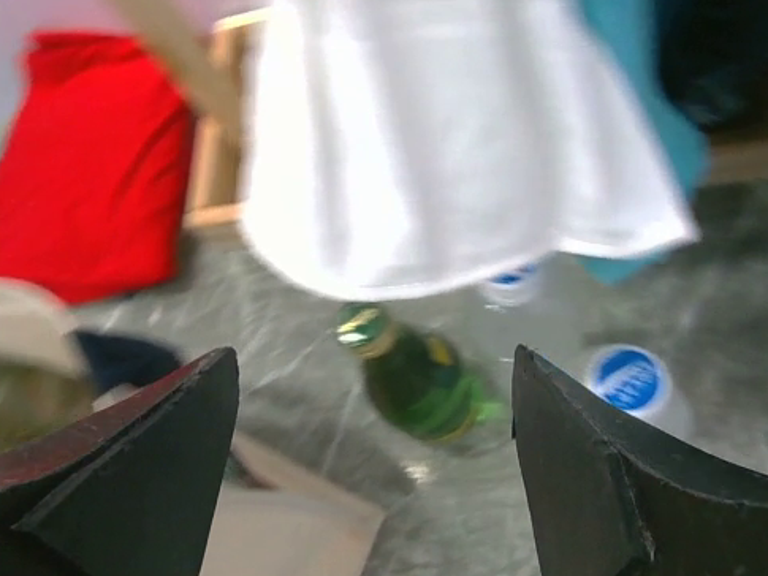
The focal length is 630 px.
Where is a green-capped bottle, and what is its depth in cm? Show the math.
Pixel: (422, 388)
Endpoints: (369, 398), (445, 339)
Apparent span = √((445 − 369)² + (398 − 339)²) = 96 px
True span ≈ 5.7 cm
Distance from the camera = focal length × true span / apparent span = 630 × 5.7 / 96 = 37.4 cm
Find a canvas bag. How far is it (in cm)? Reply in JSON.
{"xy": [447, 132], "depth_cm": 15.1}
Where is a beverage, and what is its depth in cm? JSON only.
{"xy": [626, 375], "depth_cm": 24.0}
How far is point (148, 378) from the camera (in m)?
0.274
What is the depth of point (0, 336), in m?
0.329
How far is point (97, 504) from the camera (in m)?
0.081
